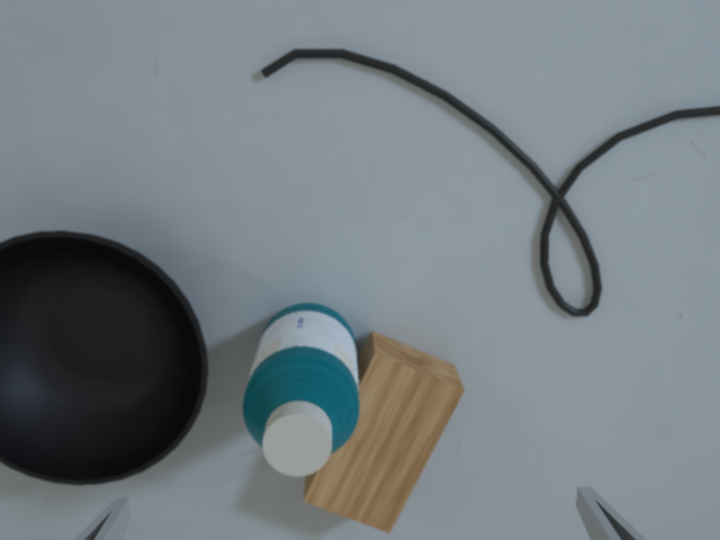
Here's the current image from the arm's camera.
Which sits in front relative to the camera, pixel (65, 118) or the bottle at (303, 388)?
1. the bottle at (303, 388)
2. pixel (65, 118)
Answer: 1.
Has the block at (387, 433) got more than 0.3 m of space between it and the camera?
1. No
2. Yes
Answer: 2.
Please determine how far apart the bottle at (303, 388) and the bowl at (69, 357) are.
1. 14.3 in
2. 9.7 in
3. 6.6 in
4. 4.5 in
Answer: 3.
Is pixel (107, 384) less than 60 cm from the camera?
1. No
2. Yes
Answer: 2.
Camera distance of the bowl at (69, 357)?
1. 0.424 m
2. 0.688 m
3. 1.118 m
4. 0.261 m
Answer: 1.
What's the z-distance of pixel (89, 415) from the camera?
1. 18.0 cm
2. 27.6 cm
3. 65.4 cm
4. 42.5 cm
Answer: 4.
